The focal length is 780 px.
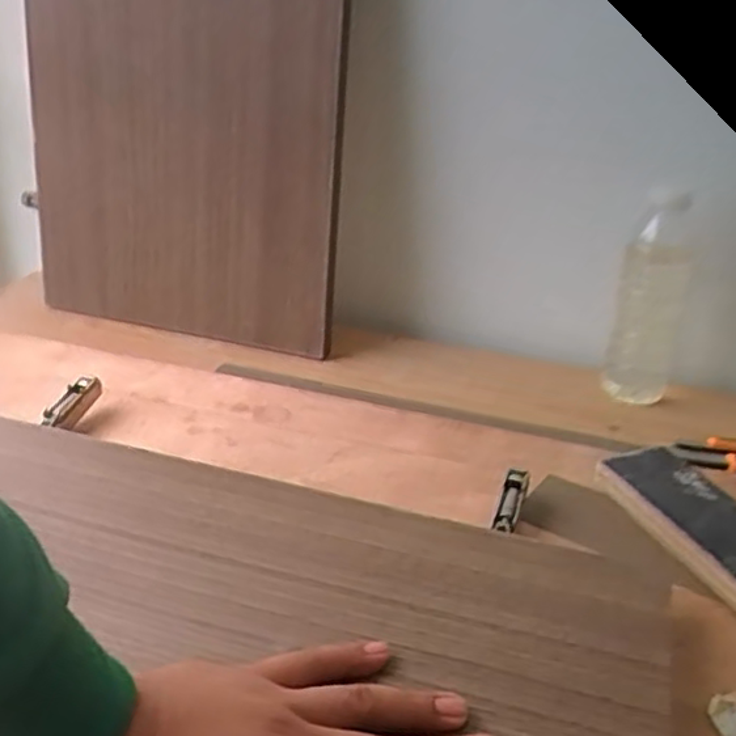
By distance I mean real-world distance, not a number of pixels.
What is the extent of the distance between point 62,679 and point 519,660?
0.215 m

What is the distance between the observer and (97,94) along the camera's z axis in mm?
730

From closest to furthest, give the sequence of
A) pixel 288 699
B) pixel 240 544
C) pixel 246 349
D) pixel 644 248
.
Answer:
1. pixel 288 699
2. pixel 240 544
3. pixel 644 248
4. pixel 246 349

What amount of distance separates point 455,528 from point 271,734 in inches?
7.28

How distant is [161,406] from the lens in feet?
2.073

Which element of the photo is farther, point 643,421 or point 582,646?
point 643,421

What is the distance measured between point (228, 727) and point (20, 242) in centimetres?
73.7

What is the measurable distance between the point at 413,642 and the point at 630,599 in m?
0.123

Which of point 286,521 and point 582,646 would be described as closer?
point 582,646

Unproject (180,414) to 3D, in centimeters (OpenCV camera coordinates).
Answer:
(-15.1, 3.7, 62.3)

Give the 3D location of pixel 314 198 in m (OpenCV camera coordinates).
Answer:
(-0.047, -0.151, 0.690)

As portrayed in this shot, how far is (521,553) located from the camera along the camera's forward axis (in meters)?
0.447

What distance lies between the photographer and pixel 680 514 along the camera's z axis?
0.503 meters

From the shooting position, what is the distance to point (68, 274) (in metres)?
0.800

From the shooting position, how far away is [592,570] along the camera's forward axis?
43.7cm

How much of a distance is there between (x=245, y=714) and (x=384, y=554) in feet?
0.480

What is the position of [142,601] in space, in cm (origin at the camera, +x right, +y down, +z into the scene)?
(-12.1, 12.5, 41.4)

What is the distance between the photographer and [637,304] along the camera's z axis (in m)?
0.630

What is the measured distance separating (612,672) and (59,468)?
35.6 centimetres

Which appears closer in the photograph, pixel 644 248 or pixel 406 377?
pixel 644 248

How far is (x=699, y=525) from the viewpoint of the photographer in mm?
492

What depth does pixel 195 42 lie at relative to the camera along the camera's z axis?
665 millimetres

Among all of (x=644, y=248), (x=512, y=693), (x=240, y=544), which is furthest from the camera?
(x=644, y=248)
